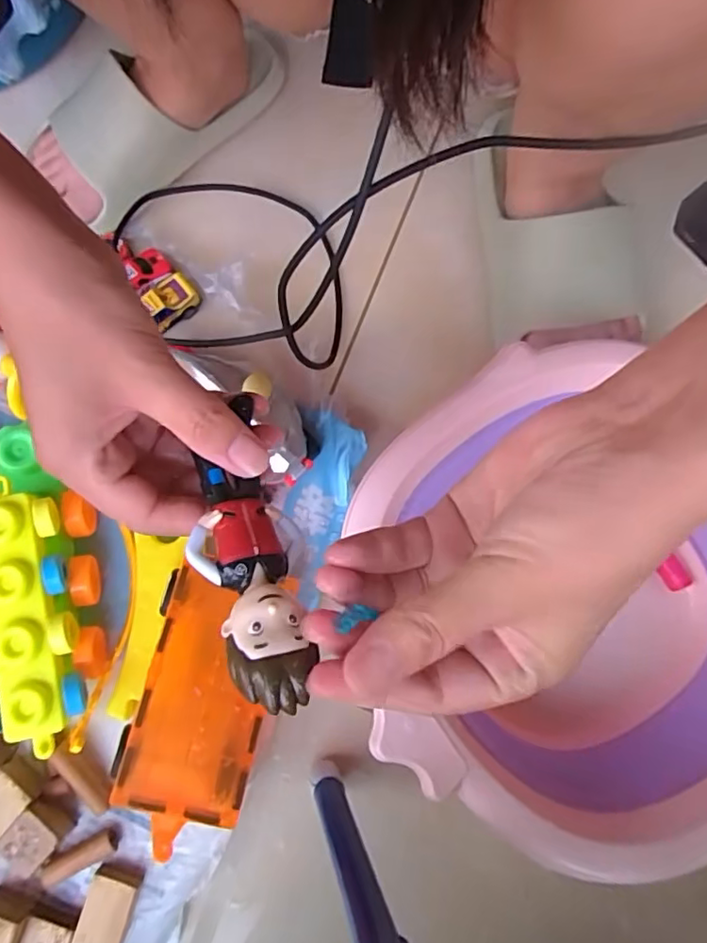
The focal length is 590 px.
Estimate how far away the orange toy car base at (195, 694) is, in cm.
36.9
